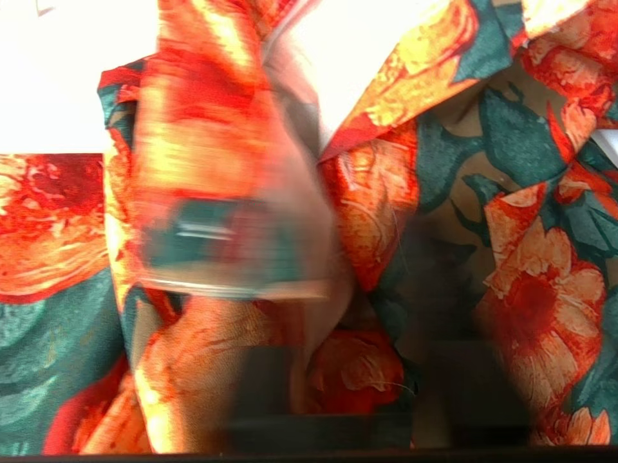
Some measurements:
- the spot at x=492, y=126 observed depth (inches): 7.1
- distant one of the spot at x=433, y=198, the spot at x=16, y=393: spot at x=433, y=198
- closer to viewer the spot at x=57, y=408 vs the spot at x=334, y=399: spot at x=57, y=408
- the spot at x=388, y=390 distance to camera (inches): 6.9
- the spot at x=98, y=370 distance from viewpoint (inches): 5.8
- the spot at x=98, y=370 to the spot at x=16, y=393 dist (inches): 1.0
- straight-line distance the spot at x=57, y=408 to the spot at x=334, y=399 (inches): 3.9
